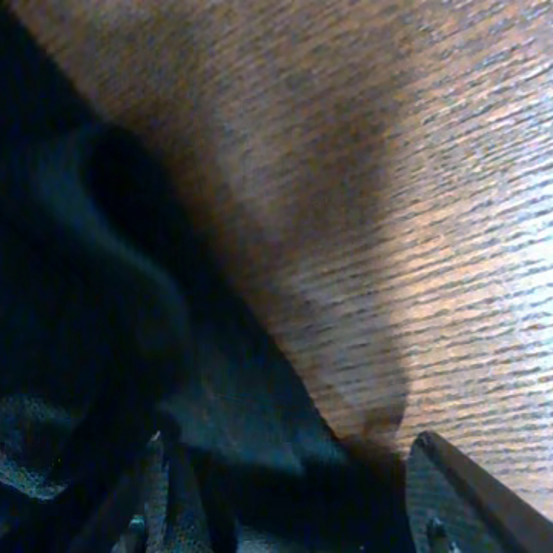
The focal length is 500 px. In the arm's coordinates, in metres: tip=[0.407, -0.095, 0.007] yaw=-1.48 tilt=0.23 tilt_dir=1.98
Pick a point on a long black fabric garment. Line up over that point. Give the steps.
Long black fabric garment: at (31, 331)
Where the gripper would land: (302, 404)
Gap right in the picture ~ -0.054 m
Gap up in the picture ~ 0.017 m
Picture right, in the arm's axes = (cos(yaw), sin(yaw)) = (cos(-1.48), sin(-1.48)) = (0.091, -0.996)
Picture up, in the arm's axes = (-sin(yaw), cos(yaw)) = (0.996, 0.091)
Move = gap right * picture right + gap up * picture up = -0.054 * (0.091, -0.996) + 0.017 * (0.996, 0.091) = (0.012, 0.055) m
Target = tip + move = (0.407, -0.095) + (0.012, 0.055) = (0.419, -0.040) m
Length of the move = sqrt(0.012**2 + 0.055**2) = 0.056 m
Already lined up (within 0.02 m)? 0.056 >= 0.02, so no
